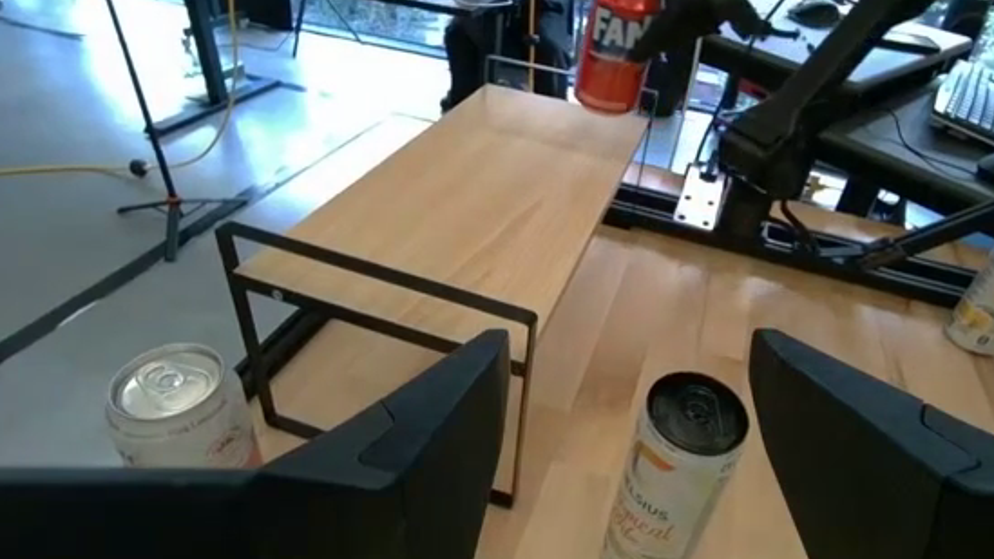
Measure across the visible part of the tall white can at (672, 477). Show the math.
Real size: about 5.0 cm
Opposite edges: (627, 464), (718, 492)
Size in pixels = sqrt((718 - 627)^2 + (492 - 464)^2) = 95 px
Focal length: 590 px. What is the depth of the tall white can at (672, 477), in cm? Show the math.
Depth = focal length * real size / size in pixels = 590 * 5.0 / 95 = 31.1 cm
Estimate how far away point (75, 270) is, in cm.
175.9
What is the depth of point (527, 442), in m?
0.46
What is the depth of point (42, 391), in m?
1.40
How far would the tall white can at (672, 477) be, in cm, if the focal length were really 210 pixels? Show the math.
Depth = focal length * real size / size in pixels = 210 * 5.0 / 95 = 11.1 cm
